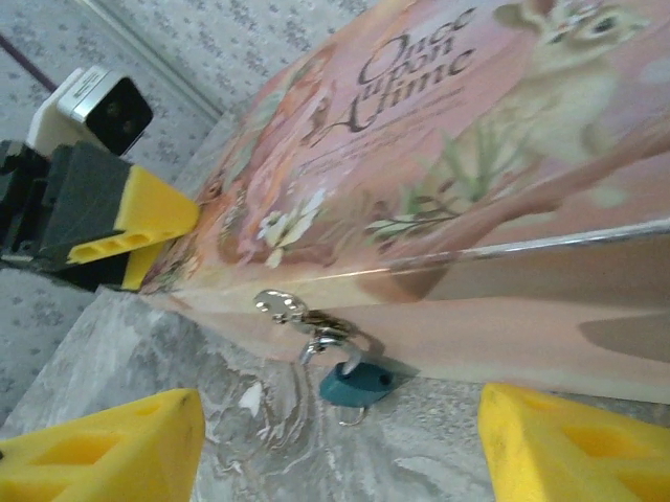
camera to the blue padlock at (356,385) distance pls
165 millimeters
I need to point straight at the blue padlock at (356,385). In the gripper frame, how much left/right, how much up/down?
7 millimeters to the right; 48 millimeters down
